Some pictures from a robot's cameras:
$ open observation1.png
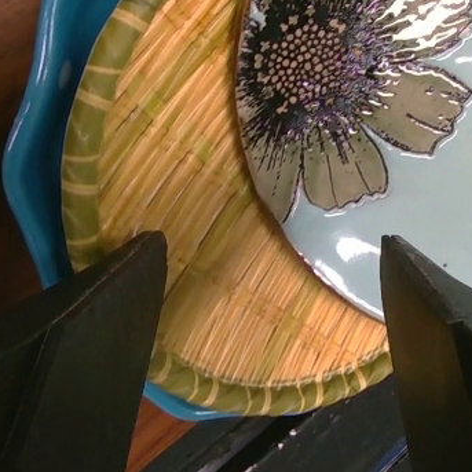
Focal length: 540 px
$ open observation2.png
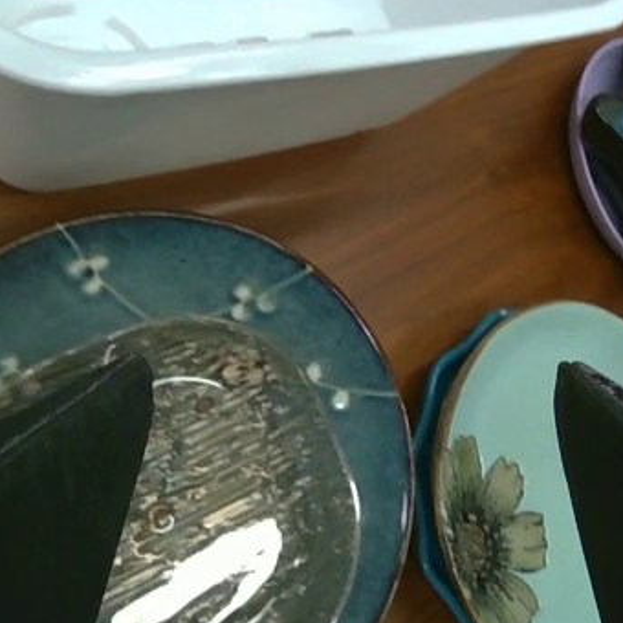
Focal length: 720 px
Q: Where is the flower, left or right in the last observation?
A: Right
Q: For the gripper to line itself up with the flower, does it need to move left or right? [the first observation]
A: Right
